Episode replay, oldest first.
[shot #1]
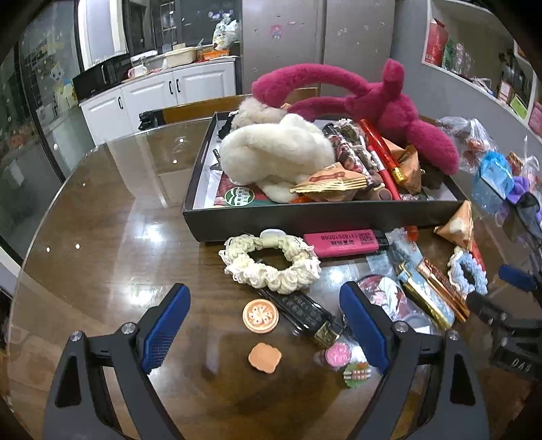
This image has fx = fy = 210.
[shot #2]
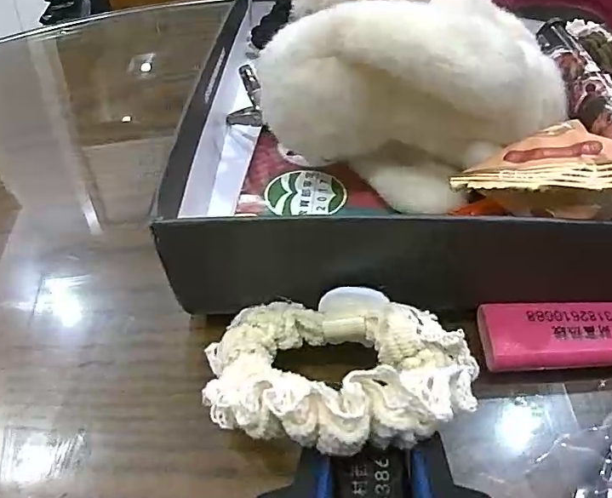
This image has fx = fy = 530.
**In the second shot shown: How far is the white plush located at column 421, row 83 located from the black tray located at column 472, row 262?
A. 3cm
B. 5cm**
B

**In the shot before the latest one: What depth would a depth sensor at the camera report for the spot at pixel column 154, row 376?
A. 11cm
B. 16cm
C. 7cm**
A

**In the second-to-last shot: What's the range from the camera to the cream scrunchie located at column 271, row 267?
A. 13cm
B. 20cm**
A

